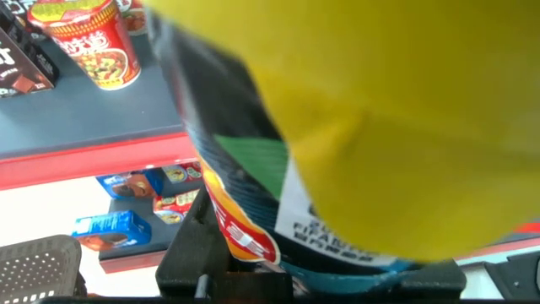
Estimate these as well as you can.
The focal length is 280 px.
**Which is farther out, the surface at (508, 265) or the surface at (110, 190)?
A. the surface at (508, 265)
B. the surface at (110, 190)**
B.

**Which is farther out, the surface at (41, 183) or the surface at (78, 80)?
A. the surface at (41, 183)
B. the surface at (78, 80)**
B.

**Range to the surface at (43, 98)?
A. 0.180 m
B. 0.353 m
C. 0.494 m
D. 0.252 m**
B.

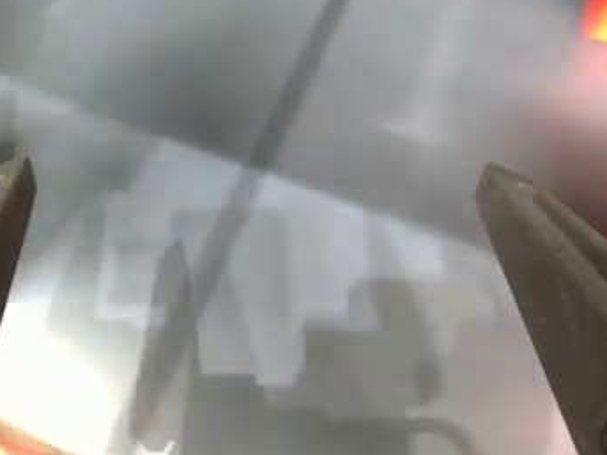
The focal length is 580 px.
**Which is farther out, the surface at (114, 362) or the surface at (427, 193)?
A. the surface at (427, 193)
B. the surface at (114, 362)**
A.

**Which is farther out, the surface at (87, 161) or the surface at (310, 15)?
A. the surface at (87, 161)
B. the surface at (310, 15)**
B.

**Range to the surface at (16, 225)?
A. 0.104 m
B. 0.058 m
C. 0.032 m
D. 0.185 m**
A.

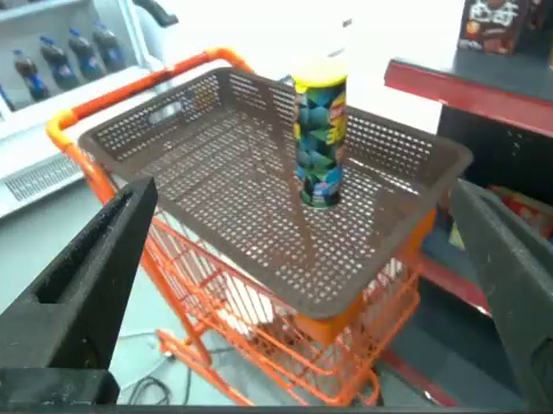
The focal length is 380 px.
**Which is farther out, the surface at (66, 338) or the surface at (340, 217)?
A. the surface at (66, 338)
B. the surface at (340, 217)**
B.

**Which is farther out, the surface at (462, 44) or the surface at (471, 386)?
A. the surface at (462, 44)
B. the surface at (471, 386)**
B.

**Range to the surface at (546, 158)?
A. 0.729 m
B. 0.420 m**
A.

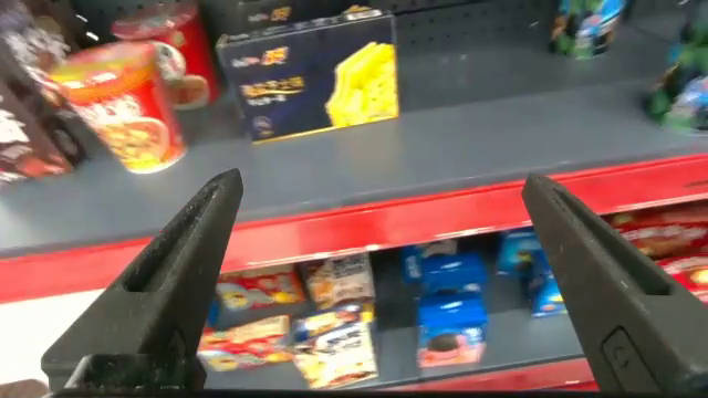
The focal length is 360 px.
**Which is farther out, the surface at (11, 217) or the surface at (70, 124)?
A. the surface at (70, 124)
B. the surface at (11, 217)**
A.

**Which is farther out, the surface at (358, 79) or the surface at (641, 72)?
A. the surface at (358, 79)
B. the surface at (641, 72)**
B.

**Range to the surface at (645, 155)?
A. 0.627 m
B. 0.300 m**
B.

